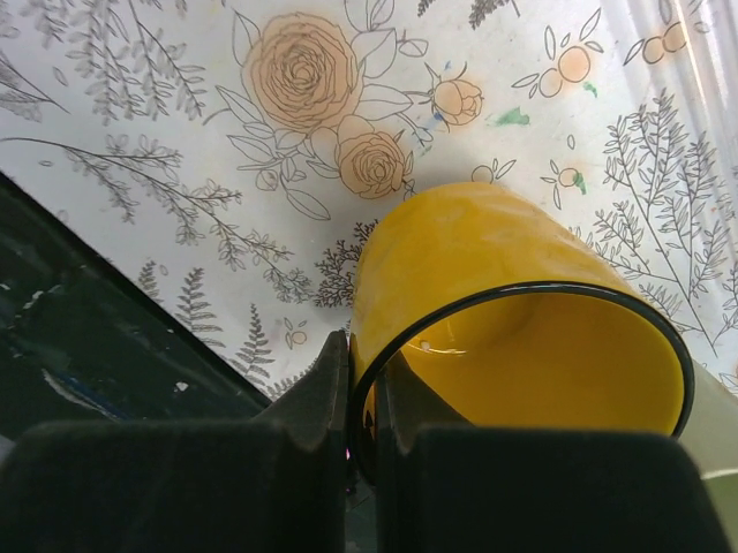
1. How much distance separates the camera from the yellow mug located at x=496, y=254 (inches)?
4.4 in.
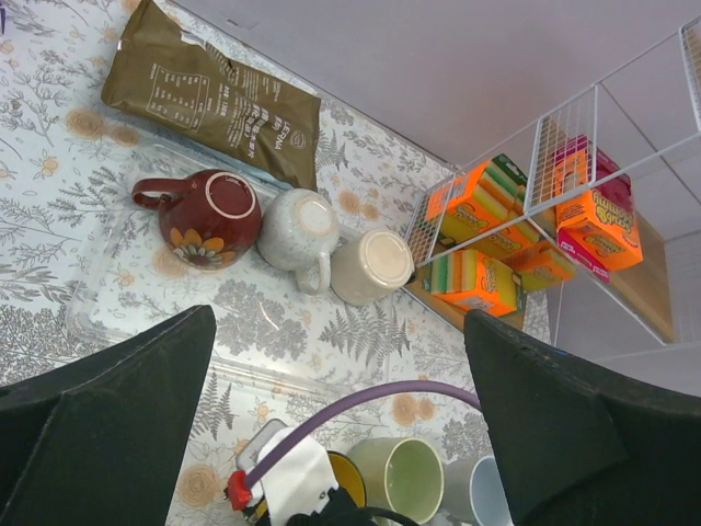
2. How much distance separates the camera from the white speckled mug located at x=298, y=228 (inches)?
19.3 in.
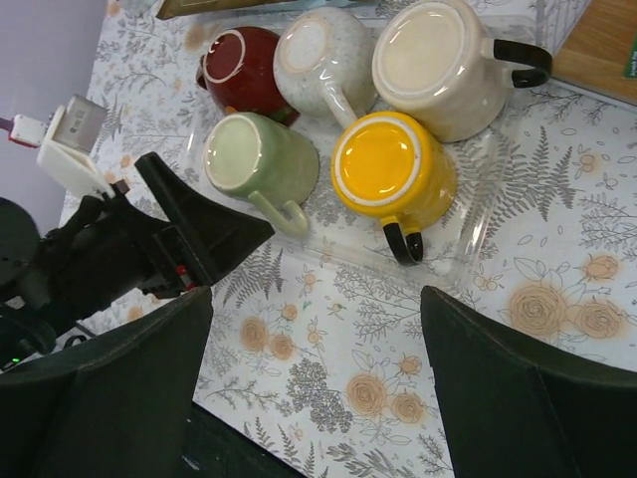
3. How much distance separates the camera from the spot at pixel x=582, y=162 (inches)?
11.9 in.
